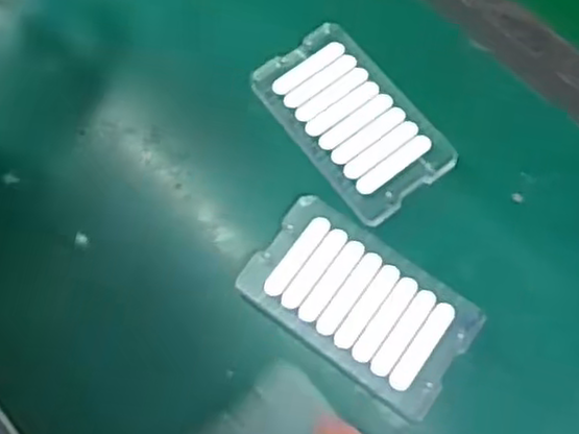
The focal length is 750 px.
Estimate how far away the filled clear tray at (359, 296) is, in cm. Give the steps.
Edge pixels: (249, 260), (439, 391)
Actual size ≈ 12.6 cm
Size in the image = √((439 - 249)² + (391 - 260)²) = 231 px
Depth = focal length × actual size / size in the image = 750 × 12.6 / 231 = 40.9 cm
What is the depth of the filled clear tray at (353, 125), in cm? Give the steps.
Edge pixels: (275, 56), (399, 209)
Actual size ≈ 12.0 cm
Size in the image = √((399 - 275)² + (209 - 56)²) = 197 px
Depth = focal length × actual size / size in the image = 750 × 12.0 / 197 = 45.7 cm
